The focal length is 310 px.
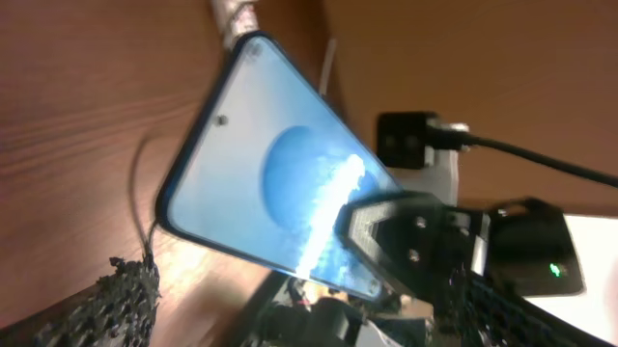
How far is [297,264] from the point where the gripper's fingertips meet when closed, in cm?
4.3

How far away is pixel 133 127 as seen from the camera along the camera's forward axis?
13.50 inches

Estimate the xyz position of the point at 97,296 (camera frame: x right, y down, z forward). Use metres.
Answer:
(-0.048, 0.028, 0.071)

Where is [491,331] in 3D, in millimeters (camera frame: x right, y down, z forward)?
(48, 41, 82)

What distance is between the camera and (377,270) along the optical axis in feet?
0.588

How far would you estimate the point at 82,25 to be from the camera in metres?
0.302

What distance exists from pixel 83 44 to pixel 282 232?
31.1cm

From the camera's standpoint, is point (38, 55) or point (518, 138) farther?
point (518, 138)

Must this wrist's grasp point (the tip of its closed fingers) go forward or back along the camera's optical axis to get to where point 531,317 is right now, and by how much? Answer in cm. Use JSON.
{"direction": "back", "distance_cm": 2.8}

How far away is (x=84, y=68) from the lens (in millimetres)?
302

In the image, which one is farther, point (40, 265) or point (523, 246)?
point (40, 265)

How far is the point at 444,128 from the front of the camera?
8.81 inches

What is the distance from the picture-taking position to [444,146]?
221 mm

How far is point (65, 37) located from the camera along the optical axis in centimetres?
28.9

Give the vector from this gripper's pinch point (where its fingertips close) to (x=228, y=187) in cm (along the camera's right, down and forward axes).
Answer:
(-2.6, -2.9, 1.0)

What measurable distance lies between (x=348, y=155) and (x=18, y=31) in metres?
0.303

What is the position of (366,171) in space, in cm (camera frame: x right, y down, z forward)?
(3.1, -0.2, 17.3)

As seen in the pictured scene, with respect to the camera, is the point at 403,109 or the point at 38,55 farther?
the point at 403,109

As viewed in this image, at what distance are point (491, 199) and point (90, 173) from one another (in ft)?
2.640

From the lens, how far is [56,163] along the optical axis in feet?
0.916

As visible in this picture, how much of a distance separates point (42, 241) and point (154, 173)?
4.84 inches

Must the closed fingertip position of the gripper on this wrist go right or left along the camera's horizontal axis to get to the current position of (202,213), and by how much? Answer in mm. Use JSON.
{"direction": "left", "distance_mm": 33}

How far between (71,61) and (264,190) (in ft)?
0.966

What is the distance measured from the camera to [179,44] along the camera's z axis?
39.9 cm

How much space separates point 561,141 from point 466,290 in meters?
0.745

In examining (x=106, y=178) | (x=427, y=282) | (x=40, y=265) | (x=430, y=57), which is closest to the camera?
(x=427, y=282)

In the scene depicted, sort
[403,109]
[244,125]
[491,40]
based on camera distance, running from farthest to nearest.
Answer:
[403,109], [491,40], [244,125]
